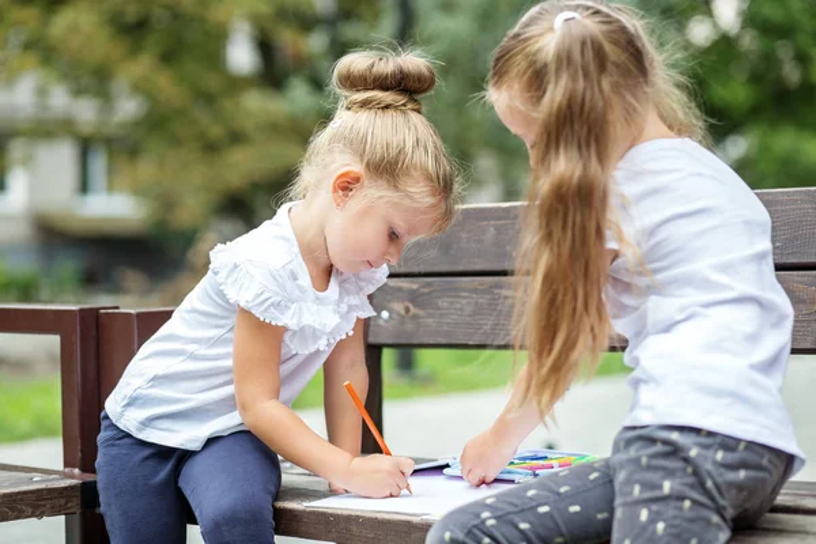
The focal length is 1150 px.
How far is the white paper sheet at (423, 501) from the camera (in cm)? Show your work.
Edge pixels: (305, 505), (513, 485)
Physical size ≈ 38.9 cm
Size in pixels = sqrt((513 - 305)^2 + (505 - 485)^2) = 209 px
Distance = focal length * physical size / size in pixels = 1150 * 38.9 / 209 = 214.0 cm
